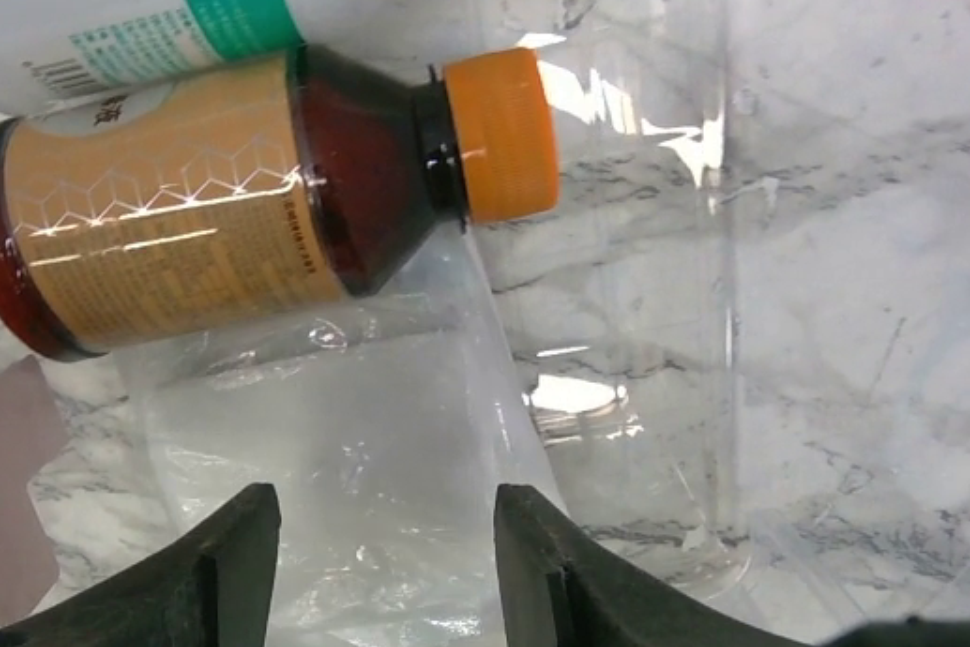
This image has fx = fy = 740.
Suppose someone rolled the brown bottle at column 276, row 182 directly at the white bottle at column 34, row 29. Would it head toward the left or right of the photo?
left
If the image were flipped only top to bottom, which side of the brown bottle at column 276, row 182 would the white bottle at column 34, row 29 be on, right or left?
left
